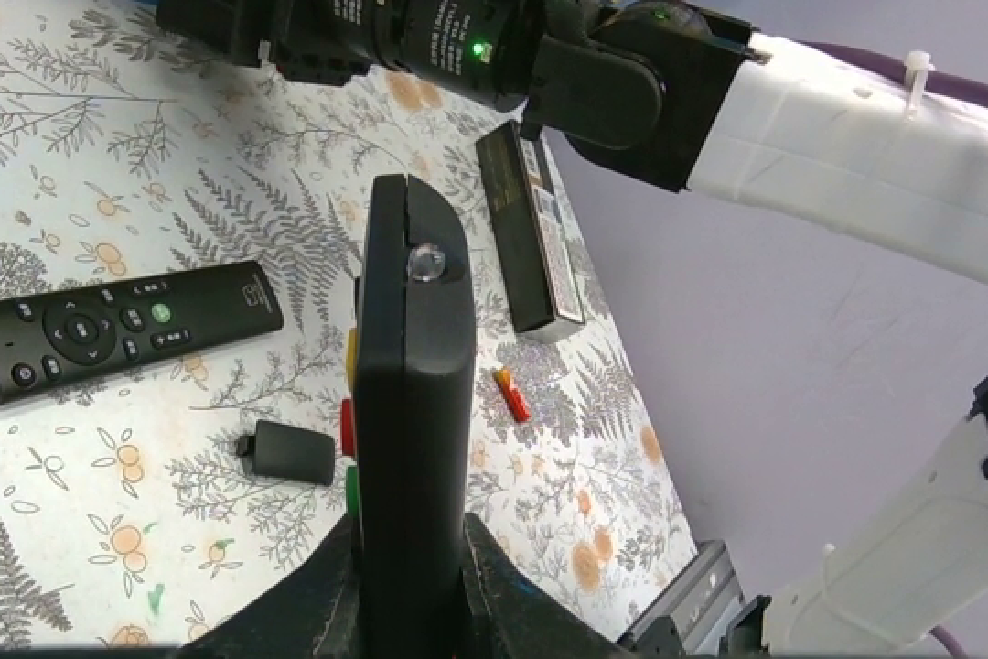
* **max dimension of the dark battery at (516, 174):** 19 centimetres
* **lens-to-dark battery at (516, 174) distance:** 60 centimetres
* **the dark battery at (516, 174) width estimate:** 6 centimetres
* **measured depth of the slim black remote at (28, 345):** 27 centimetres
